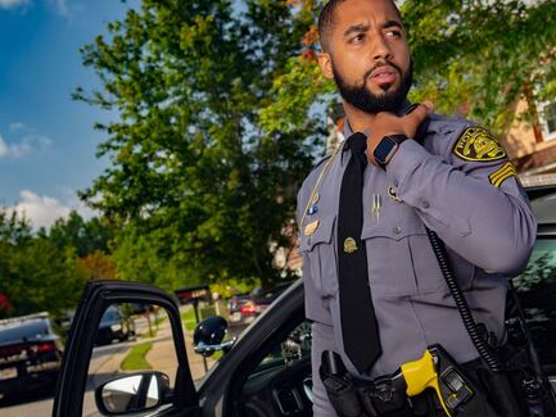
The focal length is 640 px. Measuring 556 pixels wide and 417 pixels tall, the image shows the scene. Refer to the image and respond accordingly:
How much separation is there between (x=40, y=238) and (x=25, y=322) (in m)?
45.2

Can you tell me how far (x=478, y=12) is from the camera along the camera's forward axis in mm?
7426

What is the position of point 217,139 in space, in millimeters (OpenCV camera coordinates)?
(-1703, -1959, 18226)

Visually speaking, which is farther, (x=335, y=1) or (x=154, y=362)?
(x=154, y=362)

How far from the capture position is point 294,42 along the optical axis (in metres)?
19.6

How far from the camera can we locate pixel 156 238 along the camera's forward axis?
18.6m

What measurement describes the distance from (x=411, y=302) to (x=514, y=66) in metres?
6.35

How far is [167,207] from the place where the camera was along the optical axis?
1876 cm

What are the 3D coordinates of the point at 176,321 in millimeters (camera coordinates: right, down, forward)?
(-366, 408, 2336)

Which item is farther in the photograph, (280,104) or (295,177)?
(295,177)

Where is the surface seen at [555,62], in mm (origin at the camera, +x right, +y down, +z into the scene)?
(3132, -1653, 7165)

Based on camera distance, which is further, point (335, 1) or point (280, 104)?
point (280, 104)

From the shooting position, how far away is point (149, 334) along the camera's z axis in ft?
7.19

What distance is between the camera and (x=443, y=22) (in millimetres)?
7826

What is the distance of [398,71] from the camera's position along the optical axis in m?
1.58

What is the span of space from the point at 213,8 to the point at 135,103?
3779 mm

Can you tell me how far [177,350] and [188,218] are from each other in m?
16.0

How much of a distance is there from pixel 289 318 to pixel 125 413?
0.64 metres

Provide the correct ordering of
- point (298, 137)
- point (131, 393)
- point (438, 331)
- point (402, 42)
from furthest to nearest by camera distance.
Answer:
point (298, 137) > point (131, 393) > point (402, 42) > point (438, 331)

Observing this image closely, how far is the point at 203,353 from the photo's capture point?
259 centimetres

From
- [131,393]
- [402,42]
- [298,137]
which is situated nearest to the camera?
[402,42]

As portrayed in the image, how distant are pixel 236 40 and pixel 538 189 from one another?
18.1 metres

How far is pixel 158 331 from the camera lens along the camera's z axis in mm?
2323
